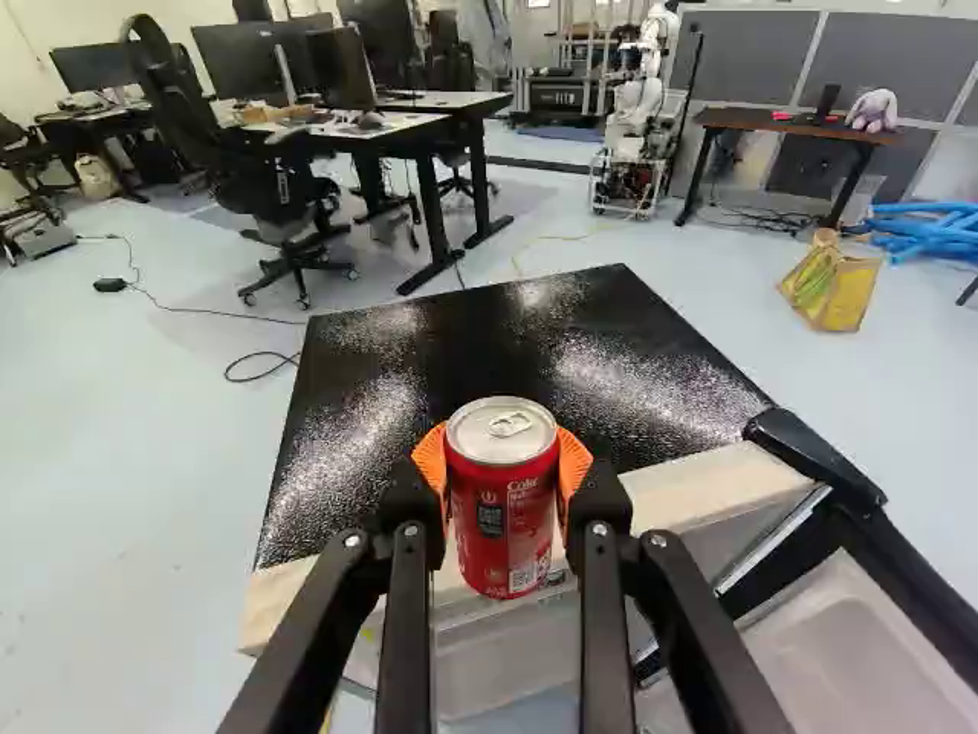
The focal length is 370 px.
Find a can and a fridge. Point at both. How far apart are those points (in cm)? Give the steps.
Can: pixel (506, 534), depth ≈ 17.9 cm
Fridge: pixel (474, 328), depth ≈ 47.9 cm
Gap across the image ≈ 14.9 cm
Depth gap = 47.9 - 17.9 = 30.0 cm
Total distance = sqrt(gap across the image^2 + depth gap^2) = sqrt(14.9^2 + 30.0^2) = 33.5 cm
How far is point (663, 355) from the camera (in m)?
0.415
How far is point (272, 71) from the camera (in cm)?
205.8
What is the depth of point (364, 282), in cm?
220.8
